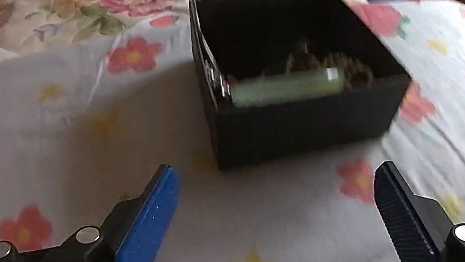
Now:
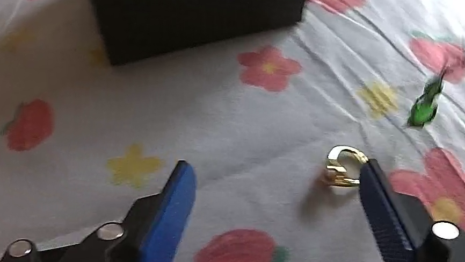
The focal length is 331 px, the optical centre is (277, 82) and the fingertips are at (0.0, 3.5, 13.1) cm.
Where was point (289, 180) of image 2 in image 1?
out of view
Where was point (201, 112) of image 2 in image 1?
[307, 222]
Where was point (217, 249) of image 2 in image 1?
out of view
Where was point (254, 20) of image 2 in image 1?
[351, 135]
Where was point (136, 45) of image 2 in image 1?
[244, 154]
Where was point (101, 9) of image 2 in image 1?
[219, 128]
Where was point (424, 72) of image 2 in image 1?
out of view
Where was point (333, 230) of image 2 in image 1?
out of view
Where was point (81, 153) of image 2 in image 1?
[200, 256]
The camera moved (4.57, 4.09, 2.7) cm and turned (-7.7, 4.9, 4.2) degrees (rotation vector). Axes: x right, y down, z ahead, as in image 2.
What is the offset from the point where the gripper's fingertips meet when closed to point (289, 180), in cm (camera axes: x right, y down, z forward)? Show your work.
Match in image 1: out of view, so can't triangulate
Depth: about 14.3 cm
Right of the camera: about 0.5 cm
Down from the camera: about 4.4 cm
Offset = (right, down, depth) - fingertips = (0.5, 4.4, 14.3) - (0.0, 3.5, 13.1) = (0.5, 0.9, 1.2) cm
Is that point where the fingertips would close? maybe
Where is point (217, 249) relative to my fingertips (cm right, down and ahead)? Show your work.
Match in image 1: out of view, so can't triangulate
Depth: about 11.8 cm
Right of the camera: about -2.4 cm
Down from the camera: about 6.6 cm
Offset = (right, down, depth) - fingertips = (-2.4, 6.6, 11.8) - (0.0, 3.5, 13.1) = (-2.4, 3.1, -1.3) cm
Is that point where the fingertips would close? no
